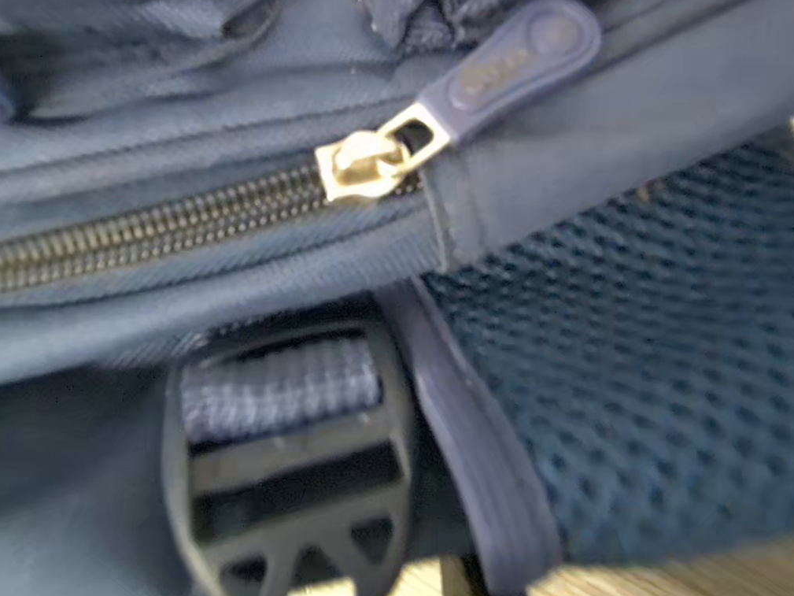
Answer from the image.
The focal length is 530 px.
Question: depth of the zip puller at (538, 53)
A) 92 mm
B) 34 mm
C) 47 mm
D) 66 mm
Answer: D

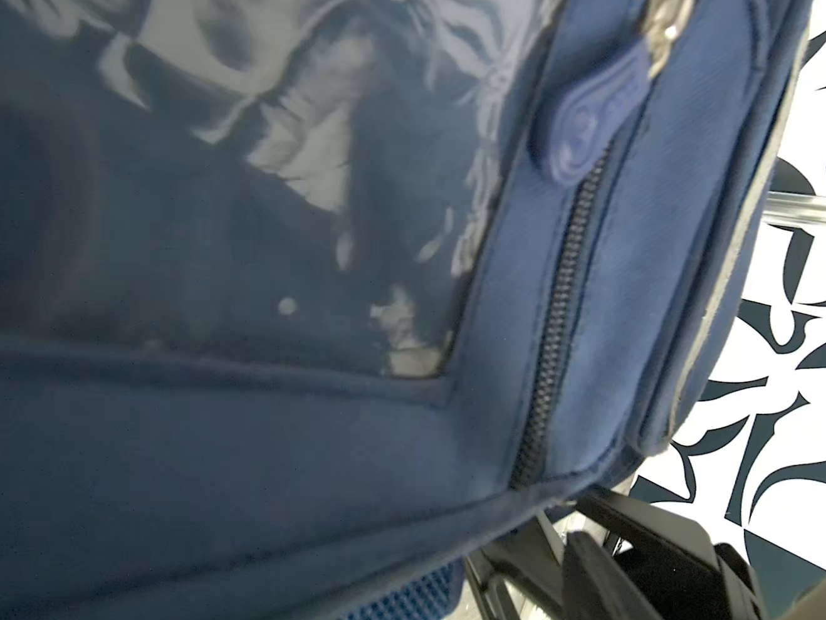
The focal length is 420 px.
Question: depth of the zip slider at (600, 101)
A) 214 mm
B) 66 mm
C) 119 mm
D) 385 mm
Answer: B

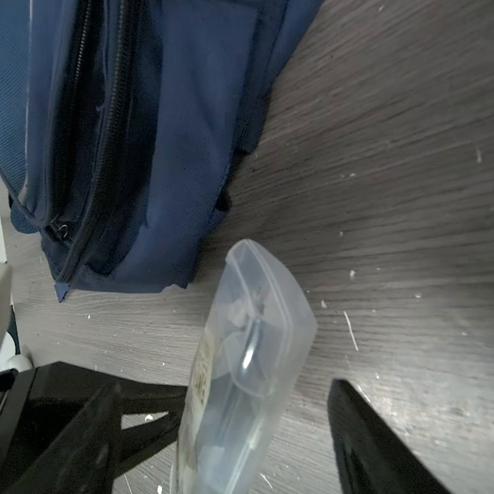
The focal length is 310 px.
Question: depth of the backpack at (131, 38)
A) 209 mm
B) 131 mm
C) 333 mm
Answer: B

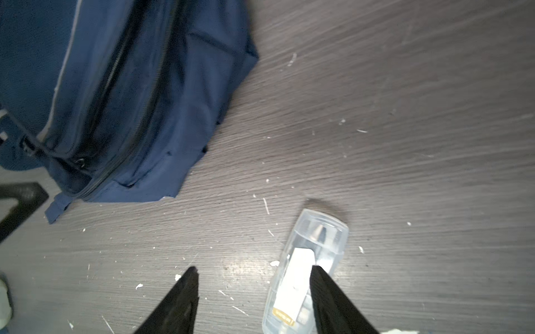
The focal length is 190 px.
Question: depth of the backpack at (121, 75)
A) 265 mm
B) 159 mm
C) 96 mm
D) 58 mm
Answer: B

